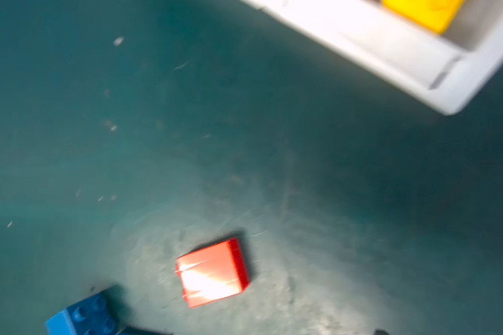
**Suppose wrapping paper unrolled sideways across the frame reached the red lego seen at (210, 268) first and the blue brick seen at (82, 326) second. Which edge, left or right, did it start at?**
right

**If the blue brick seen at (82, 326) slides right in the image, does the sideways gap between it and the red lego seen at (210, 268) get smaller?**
yes

